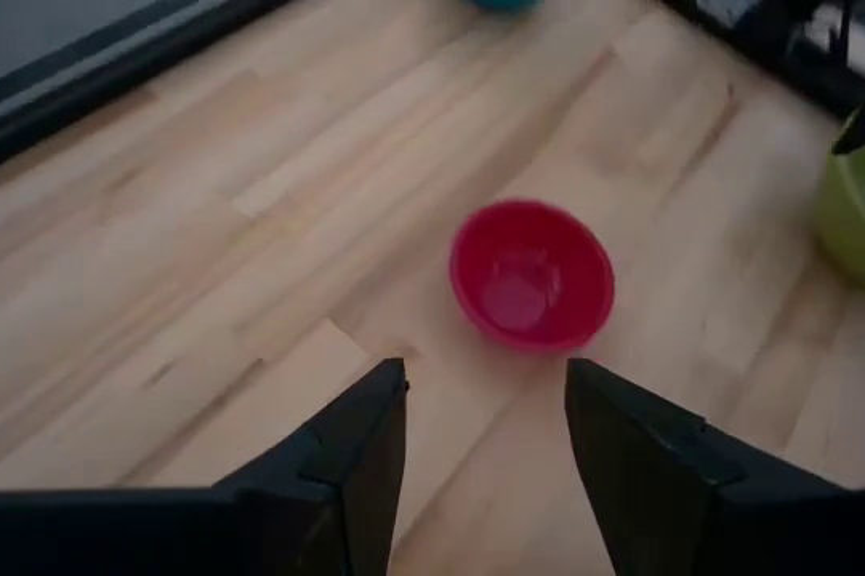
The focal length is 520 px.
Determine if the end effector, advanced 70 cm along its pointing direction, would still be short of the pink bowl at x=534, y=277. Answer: No.
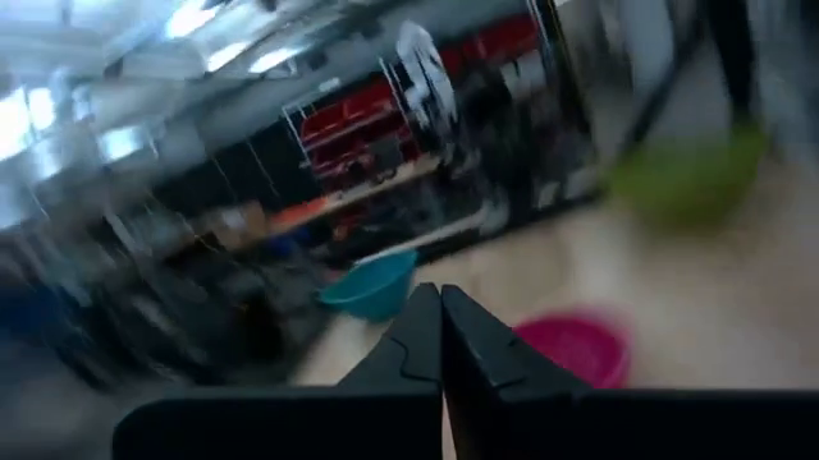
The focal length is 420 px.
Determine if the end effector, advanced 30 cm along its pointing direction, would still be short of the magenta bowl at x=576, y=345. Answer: No.
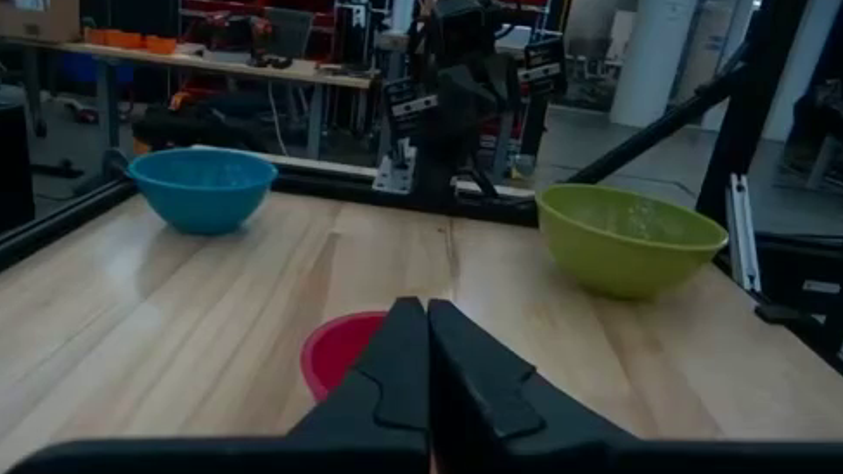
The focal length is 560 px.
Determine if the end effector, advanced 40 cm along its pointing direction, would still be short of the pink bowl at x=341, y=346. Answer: No.
